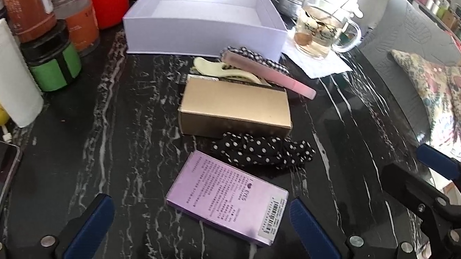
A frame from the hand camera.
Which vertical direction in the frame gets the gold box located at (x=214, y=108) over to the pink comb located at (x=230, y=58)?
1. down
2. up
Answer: 2
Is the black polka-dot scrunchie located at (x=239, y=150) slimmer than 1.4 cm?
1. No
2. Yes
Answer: 1
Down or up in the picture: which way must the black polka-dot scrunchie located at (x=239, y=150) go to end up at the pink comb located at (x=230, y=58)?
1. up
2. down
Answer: 1
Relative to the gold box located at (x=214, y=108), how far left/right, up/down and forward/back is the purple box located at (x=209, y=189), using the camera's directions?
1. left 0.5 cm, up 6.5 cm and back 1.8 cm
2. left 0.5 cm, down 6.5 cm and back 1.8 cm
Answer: 2
